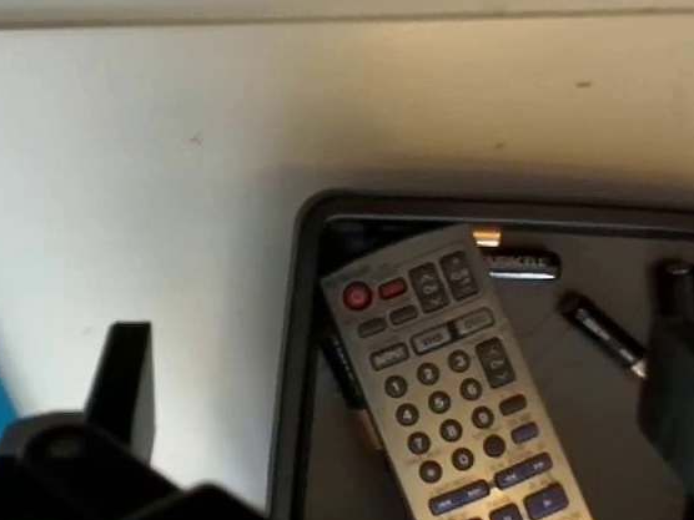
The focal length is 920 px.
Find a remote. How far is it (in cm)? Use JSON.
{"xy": [469, 442], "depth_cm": 26.2}
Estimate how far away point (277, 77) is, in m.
0.286
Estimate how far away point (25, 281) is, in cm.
30.5
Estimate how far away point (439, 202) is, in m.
0.262
